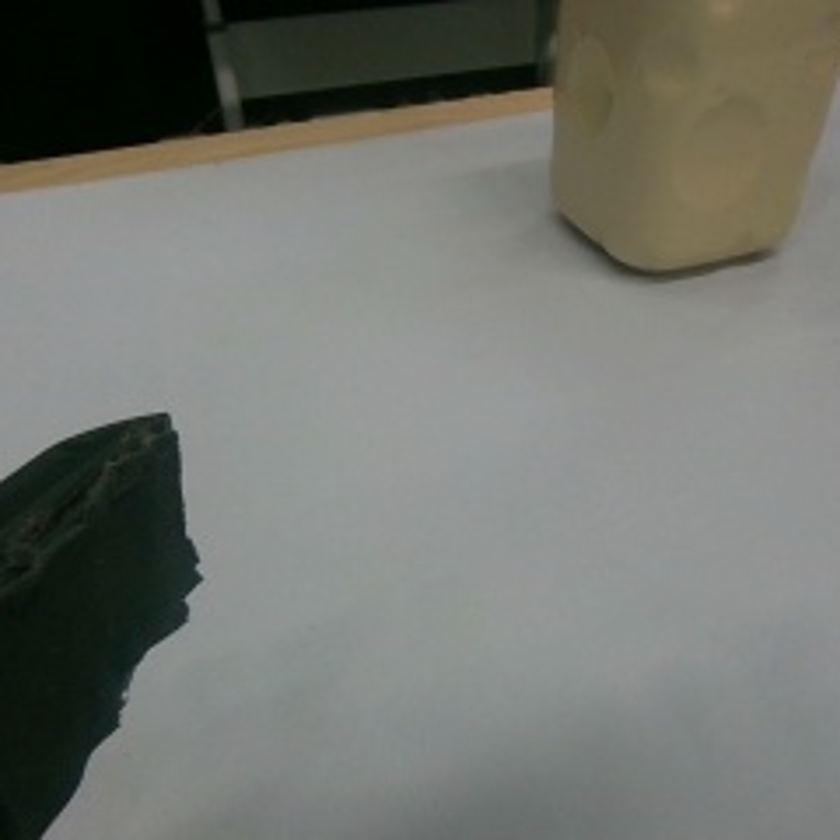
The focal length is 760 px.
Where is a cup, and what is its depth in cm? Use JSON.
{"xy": [694, 134], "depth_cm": 25.2}
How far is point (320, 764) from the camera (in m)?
0.149
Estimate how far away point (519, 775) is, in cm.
14.8
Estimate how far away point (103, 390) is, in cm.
23.8
